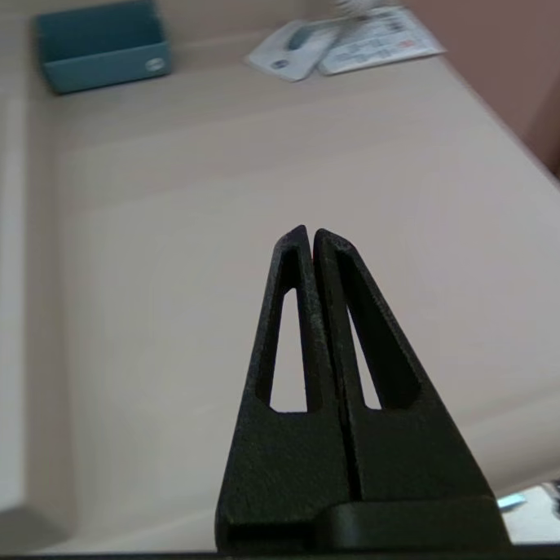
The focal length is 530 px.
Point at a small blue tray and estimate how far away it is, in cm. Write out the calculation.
Pixel: (103, 45)
Edge pixels: (96, 6), (109, 86)
Apparent size = sqrt((109 - 96)^2 + (86 - 6)^2) = 81 px
True size: about 7.5 cm
Depth = focal length * true size / apparent size = 530 * 7.5 / 81 = 49.1 cm
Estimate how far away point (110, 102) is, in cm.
48.1
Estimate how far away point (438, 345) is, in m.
0.323
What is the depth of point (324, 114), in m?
0.463
